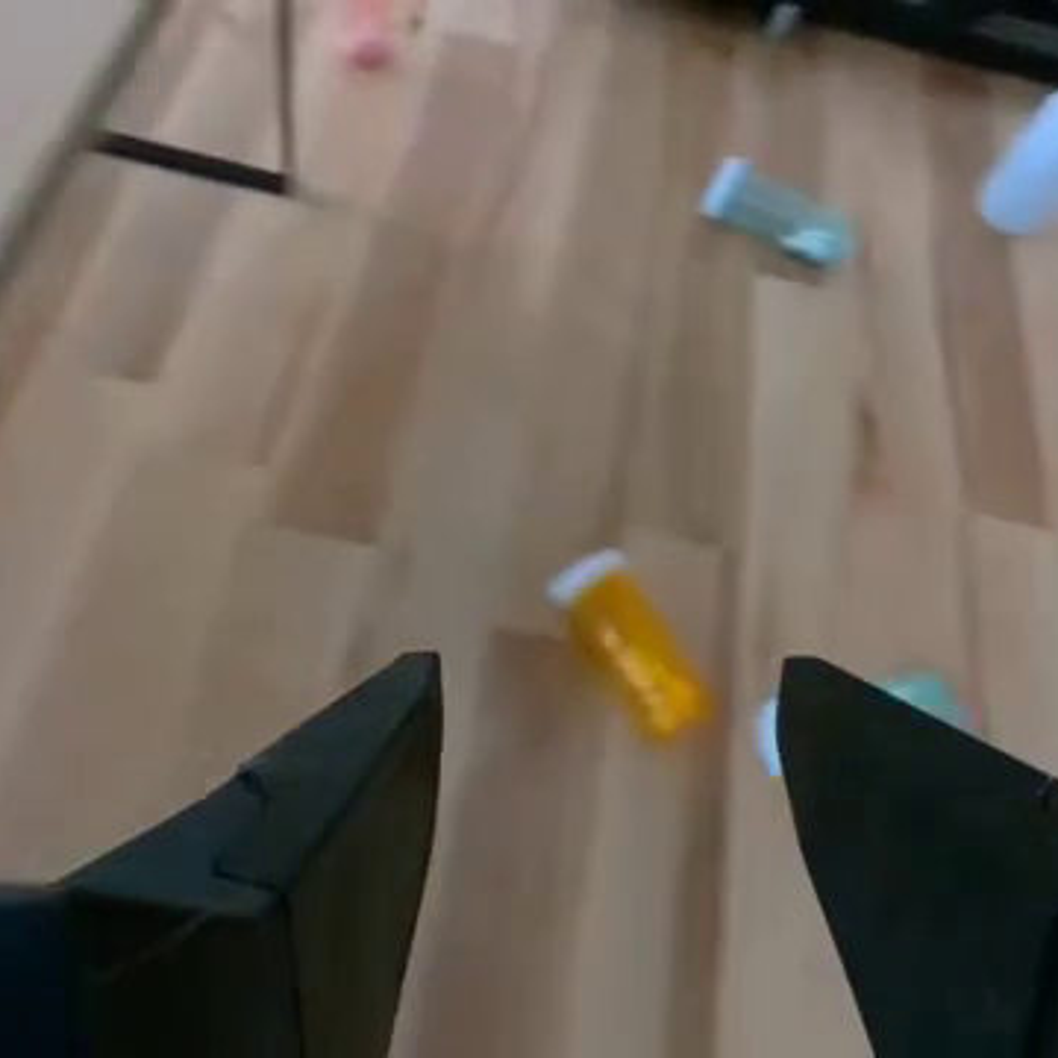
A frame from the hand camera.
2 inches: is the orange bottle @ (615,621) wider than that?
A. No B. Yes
A
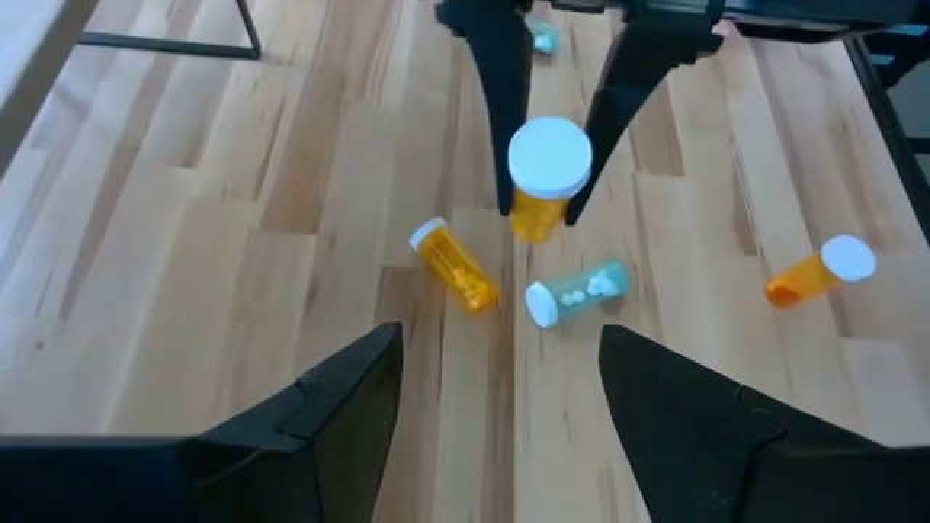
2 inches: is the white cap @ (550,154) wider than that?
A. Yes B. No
B
